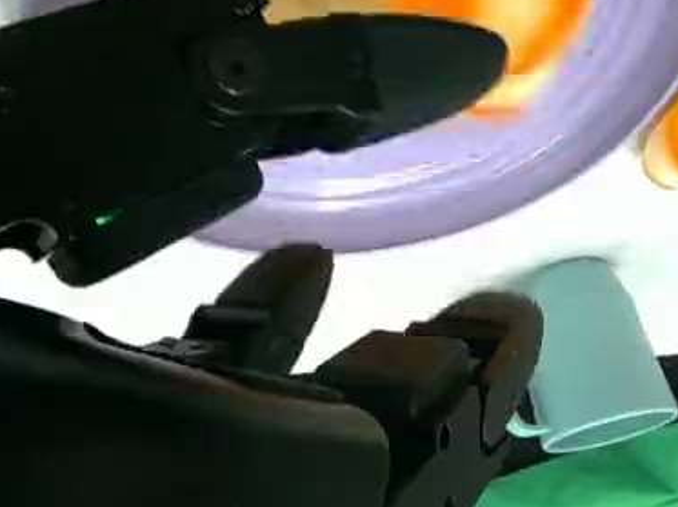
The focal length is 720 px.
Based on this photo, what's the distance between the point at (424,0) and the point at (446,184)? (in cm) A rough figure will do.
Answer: 13 cm.
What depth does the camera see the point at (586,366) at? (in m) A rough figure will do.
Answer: 0.39 m.
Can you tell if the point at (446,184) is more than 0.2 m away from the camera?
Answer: Yes.
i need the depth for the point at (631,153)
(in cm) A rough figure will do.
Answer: 31 cm.
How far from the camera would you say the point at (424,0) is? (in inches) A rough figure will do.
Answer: 6 in.
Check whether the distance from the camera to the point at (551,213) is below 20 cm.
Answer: No.
